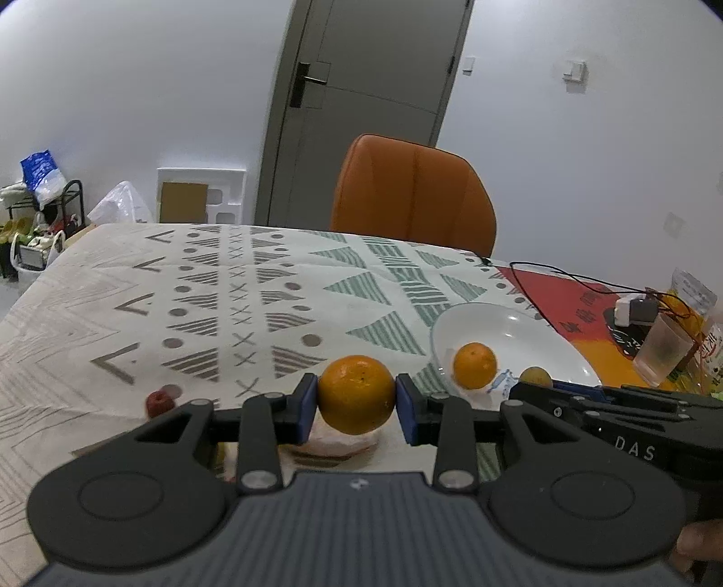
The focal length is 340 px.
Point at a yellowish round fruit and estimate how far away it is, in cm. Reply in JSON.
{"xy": [355, 398], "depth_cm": 13.0}
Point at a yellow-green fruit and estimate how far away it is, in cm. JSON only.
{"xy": [536, 375], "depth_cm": 19.0}
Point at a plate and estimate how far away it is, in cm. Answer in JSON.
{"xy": [520, 341], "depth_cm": 36.2}
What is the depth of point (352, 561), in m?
0.040
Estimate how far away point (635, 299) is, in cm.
51.8
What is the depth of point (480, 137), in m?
1.333
